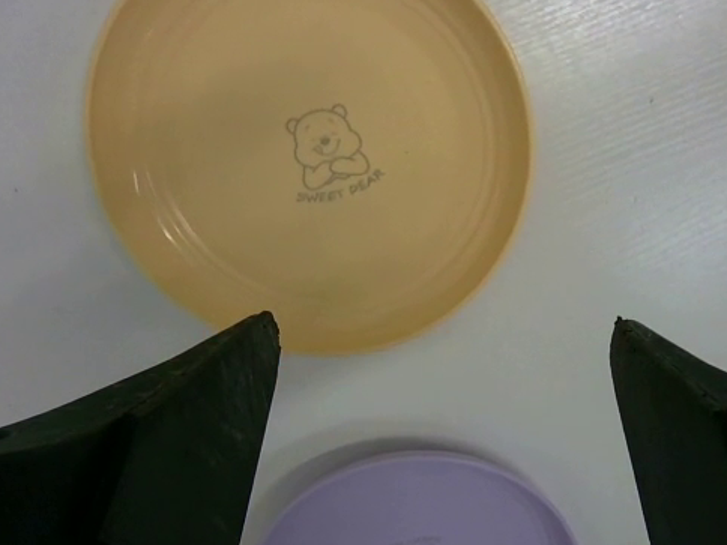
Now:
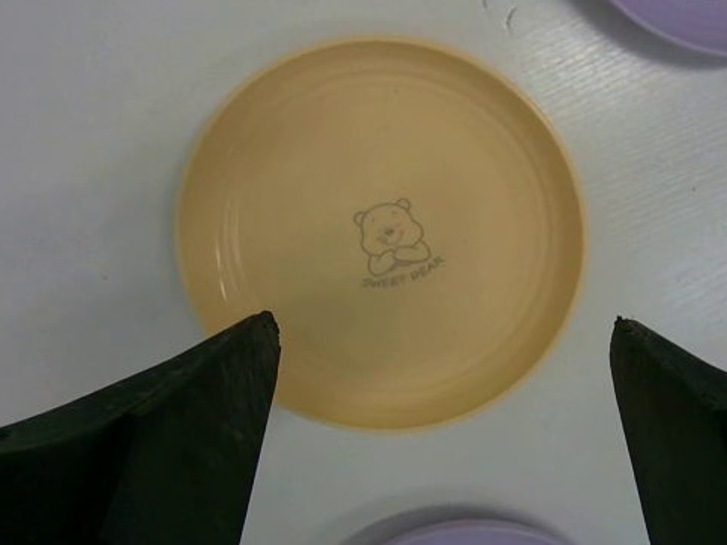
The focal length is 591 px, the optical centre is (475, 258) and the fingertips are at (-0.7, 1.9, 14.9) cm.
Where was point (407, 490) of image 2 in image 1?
[354, 418]
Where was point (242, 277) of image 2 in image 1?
[167, 193]
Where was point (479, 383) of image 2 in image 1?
[423, 304]
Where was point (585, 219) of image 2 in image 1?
[532, 131]
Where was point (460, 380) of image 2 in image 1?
[403, 302]
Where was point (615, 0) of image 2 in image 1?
out of view
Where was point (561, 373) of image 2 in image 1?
[508, 295]
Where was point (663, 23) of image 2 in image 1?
out of view
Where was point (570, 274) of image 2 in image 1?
[515, 187]
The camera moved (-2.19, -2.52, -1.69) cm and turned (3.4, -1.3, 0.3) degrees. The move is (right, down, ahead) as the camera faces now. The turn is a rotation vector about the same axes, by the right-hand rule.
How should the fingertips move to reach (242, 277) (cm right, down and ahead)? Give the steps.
Match in image 1: (167, 193)
Lens distortion: small
With the camera's turn undone = (167, 193) rotated by (-3.4, 1.3, -0.3) degrees = (185, 230)
Shift in x = 185 - 242 = -57 px
Pixels from centre = 185 - 475 = -290 px
Depth = (focal length × move right - pixels from centre × move ahead) / shift = (591 × (-2.19) - (-290) × (-1.69)) / (-57) = (-1294.29 - 490.1) / (-57) = -1784.39 / (-57) = 31.3 cm
Right of the camera = (x - centre x) × depth / focal length = (242 - 475) × 31.3 / 591 = -12.3 cm
Down from the camera = (y - centre y) × depth / focal length = (277 - 258) × 31.3 / 591 = 1.0 cm
Offset = (right, down, depth) - fingertips = (-12.3, 1.0, 31.3) - (-0.7, 1.9, 14.9) = (-11.6, -0.9, 16.4) cm
Would the fingertips close on that exact spot? no
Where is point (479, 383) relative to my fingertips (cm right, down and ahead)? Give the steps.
Match in image 1: (423, 304)
Lens distortion: small
With the camera's turn undone = (423, 304) rotated by (-3.4, 1.3, -0.3) degrees = (437, 340)
Shift in y = 340 - 383 = -43 px
Pixels from centre = 340 - 258 = 82 px
Depth = (focal length × move down - pixels from centre × move ahead) / shift = (591 × (-2.52) - 82 × (-1.69)) / (-43) = (-1489.32 - (-138.58)) / (-43) = -1350.74 / (-43) = 31.4 cm
Right of the camera = (x - centre x) × depth / focal length = (479 - 475) × 31.4 / 591 = 0.2 cm
Down from the camera = (y - centre y) × depth / focal length = (383 - 258) × 31.4 / 591 = 6.6 cm
Offset = (right, down, depth) - fingertips = (0.2, 6.6, 31.4) - (-0.7, 1.9, 14.9) = (0.9, 4.7, 16.5) cm
Would the fingertips close on that exact spot? no
